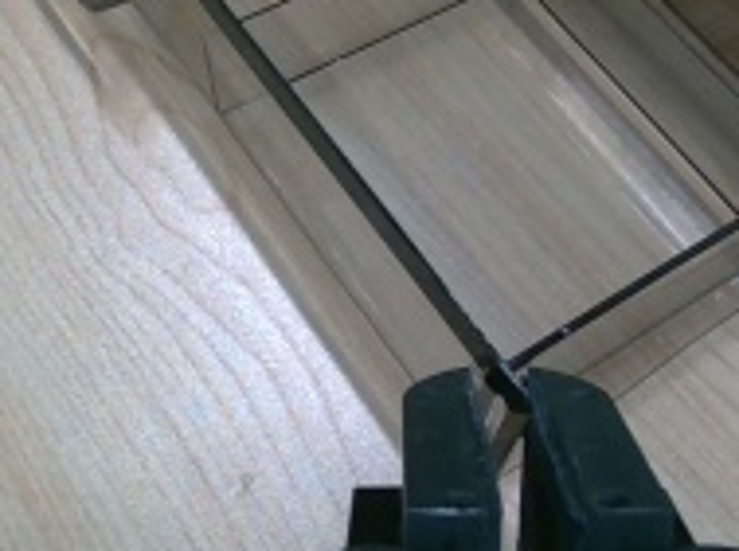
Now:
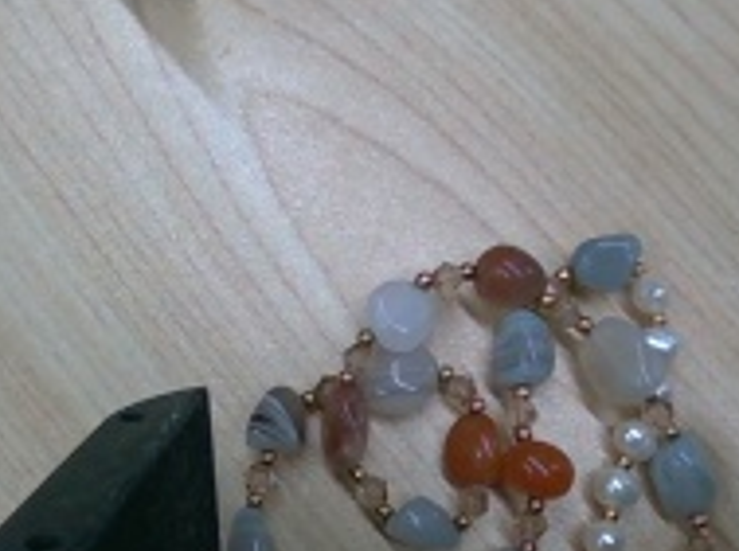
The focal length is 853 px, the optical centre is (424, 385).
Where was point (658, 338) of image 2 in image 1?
out of view
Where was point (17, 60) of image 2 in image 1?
[301, 550]
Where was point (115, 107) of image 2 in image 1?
out of view
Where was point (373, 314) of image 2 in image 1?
out of view
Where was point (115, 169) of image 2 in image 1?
out of view
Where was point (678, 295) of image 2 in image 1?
out of view
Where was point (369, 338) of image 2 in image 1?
out of view
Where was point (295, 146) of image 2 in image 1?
out of view
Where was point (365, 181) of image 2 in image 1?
out of view
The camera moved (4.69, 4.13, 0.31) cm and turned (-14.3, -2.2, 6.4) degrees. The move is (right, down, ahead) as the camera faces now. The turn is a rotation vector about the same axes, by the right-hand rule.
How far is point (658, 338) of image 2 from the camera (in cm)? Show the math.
Same point in image 1: out of view, so can't triangulate
Estimated depth ≈ 11.7 cm
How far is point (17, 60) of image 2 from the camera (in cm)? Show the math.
Same point in image 1: (301, 550)
Lens distortion: small
With the camera's turn undone = (301, 550) rotated by (14.3, 2.2, -6.4) degrees = (343, 346)
Disparity in x = 343 − 17 = 326 px
Pixels from centre = 343 − 424 = -81 px
Depth = (focal length × move right − pixels from centre × move ahead) ÷ disparity = (853 × 4.69 − (-81) × 0.31) ÷ 326 = (4000.57 − (-25.11)) ÷ 326 = 4025.68 ÷ 326 = 12.3 cm
